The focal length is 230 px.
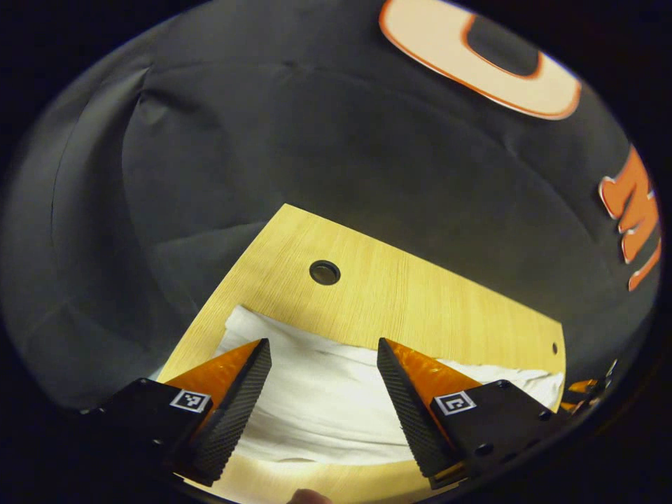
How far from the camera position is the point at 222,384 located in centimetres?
7.9

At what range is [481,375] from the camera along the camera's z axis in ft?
0.97

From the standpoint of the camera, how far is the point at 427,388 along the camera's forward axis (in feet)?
0.27

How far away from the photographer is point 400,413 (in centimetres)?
8.4

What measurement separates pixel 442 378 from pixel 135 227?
495mm

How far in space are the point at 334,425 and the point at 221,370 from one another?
0.711ft

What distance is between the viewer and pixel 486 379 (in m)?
0.29

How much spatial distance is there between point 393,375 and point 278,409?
0.639 ft

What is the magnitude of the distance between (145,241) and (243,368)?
0.41m

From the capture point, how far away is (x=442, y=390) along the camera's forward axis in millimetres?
77

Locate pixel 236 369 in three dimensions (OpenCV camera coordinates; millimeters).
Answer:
(-52, 72, 95)

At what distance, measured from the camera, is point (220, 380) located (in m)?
0.08

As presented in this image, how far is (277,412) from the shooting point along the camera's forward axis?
7.77 inches

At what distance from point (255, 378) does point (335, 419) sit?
19.4cm

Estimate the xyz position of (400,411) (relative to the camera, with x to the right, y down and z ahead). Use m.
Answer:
(0.035, 0.093, 0.085)

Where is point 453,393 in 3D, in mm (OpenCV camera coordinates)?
(52, 69, 68)

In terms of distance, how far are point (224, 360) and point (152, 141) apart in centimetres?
37.9

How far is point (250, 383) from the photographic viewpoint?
9.5cm
